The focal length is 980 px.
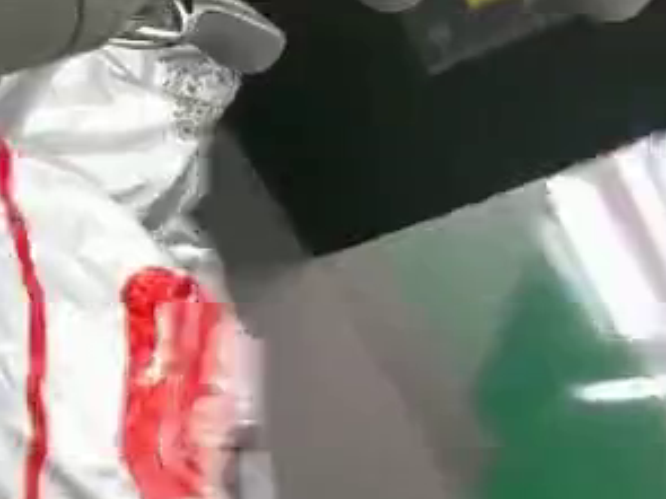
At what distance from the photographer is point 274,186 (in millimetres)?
382

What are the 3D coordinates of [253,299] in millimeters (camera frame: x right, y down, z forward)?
(-29, 19, 375)

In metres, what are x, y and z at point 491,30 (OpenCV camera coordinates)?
(0.049, -0.068, 0.299)

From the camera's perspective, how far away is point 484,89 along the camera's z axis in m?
0.311

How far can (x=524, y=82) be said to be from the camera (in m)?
0.301

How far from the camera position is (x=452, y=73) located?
314 mm

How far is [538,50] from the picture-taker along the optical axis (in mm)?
293

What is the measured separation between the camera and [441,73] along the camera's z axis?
1.036ft

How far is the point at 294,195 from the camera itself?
1.244 ft

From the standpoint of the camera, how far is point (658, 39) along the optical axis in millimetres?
271

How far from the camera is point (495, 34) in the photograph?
29.9 centimetres
